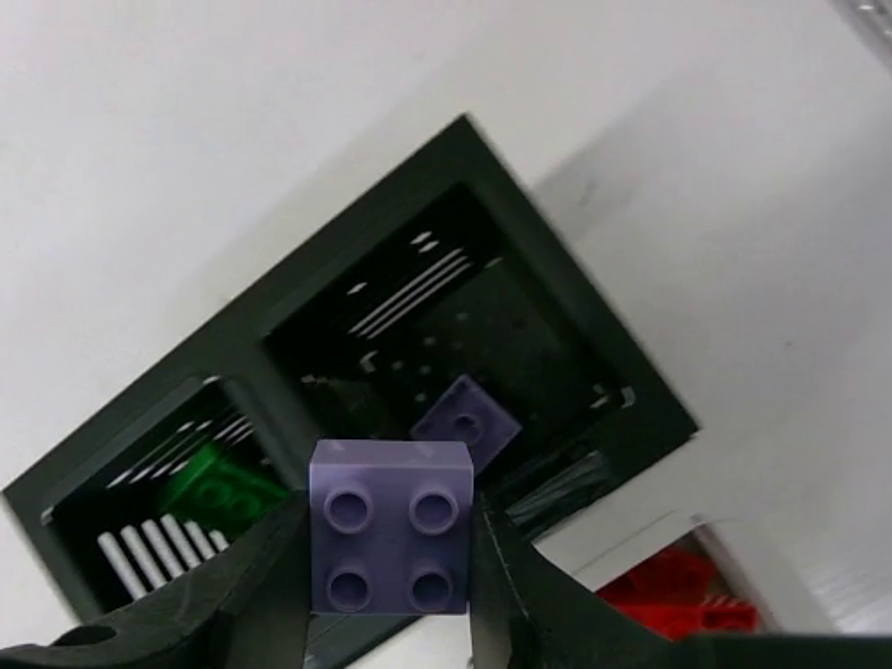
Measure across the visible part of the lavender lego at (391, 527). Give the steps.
True span ≈ 3.5 cm
Edges: (391, 442), (391, 612)
Apparent span = 612 - 442 = 170 px
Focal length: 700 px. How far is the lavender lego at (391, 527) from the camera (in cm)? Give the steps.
Distance from the camera = focal length · true span / apparent span = 700 · 3.5 / 170 = 14.4 cm
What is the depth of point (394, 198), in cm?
19.4
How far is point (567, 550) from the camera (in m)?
0.189
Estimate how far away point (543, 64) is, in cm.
31.1
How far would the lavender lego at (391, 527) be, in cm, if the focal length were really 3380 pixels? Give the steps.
Distance from the camera = focal length · true span / apparent span = 3380 · 3.5 / 170 = 69.6 cm
